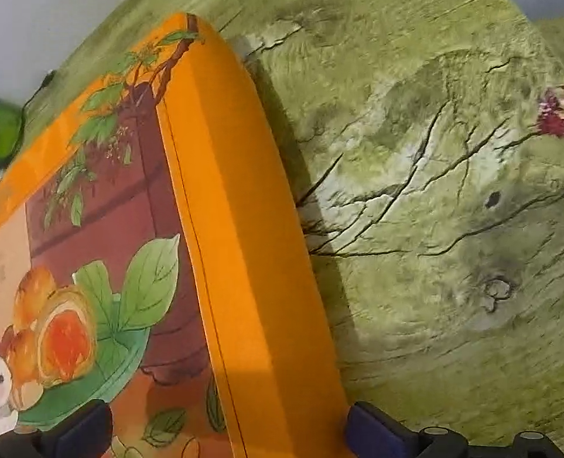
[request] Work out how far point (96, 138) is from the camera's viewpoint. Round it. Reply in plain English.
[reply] That's 0.21 m.
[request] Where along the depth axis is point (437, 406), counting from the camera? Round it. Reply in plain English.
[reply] Its depth is about 0.16 m.
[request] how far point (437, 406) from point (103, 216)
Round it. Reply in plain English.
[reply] Estimated: 0.17 m.
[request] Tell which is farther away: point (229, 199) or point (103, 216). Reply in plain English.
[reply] Point (103, 216) sits farther back.
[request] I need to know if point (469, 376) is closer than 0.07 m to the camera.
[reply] No.
